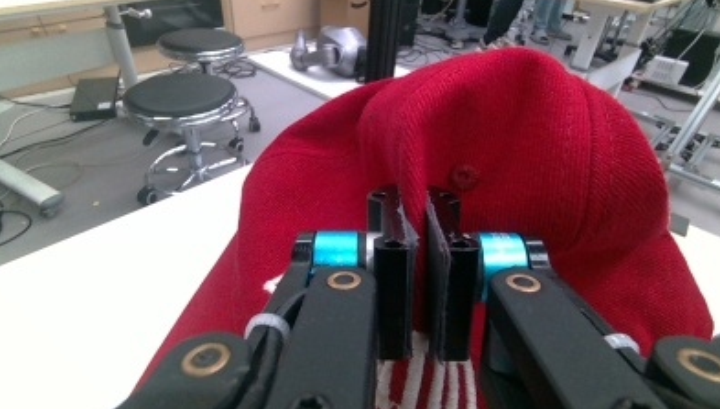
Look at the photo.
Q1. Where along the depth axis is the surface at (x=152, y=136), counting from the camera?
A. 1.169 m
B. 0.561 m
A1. A

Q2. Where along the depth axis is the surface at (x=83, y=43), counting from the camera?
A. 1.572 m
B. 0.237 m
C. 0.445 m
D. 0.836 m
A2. A

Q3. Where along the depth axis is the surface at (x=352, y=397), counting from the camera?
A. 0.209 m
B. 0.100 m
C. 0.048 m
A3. C

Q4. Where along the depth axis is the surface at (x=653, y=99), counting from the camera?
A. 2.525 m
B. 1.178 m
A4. A

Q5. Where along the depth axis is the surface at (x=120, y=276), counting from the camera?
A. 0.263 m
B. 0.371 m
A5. B

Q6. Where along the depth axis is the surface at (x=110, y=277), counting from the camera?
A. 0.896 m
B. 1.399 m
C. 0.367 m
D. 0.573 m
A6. C

